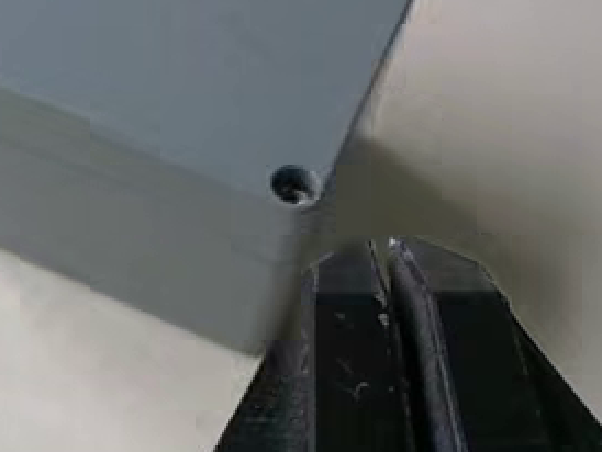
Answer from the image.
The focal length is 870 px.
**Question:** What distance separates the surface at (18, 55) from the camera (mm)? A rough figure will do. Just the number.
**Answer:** 142

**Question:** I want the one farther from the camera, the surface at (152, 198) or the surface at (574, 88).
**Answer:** surface at (574, 88)

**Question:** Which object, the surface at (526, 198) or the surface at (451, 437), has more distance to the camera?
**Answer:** surface at (526, 198)

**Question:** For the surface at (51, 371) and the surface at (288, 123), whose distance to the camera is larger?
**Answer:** surface at (51, 371)

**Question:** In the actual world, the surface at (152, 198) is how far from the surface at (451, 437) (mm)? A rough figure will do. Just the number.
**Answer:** 93

